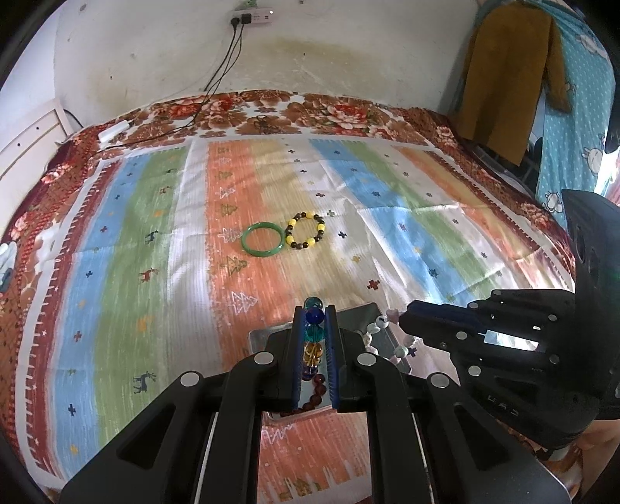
### What's the distance to the striped cloth at x=154, y=252 from the camera position (m)? Roughly is fine. Format: JSON
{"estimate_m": 0.33}

### What's the distance to the floral blanket at x=329, y=113 from the camera position (m)? Roughly is fine. Format: JSON
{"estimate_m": 0.86}

### What's the distance to point x=195, y=376 from the camera position (m)? Roughly is fine. Format: JSON
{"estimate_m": 0.07}

### What's the distance to point x=374, y=384 from the camera position (m)? Roughly is fine. Format: JSON
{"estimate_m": 0.06}

### What's the distance to point x=363, y=146 from the camera position (m)? Roughly is fine. Format: JSON
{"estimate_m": 0.75}

